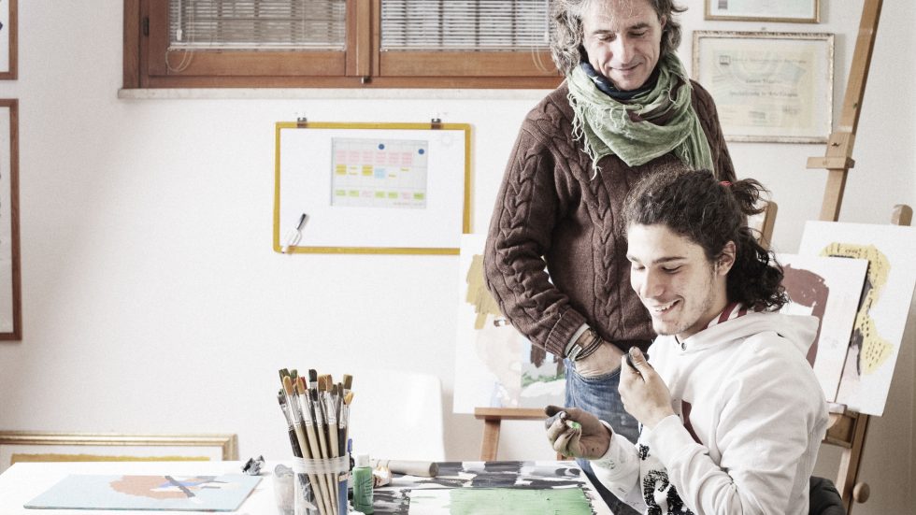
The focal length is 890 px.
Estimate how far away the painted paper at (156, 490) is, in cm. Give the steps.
Opposite edges: (41, 493), (253, 492)
Real size ≈ 35.7 cm
Size in pixels = √((253 - 41)² + (493 - 492)²) = 212 px
Distance = focal length · real size / size in pixels = 890 · 35.7 / 212 = 149.9 cm
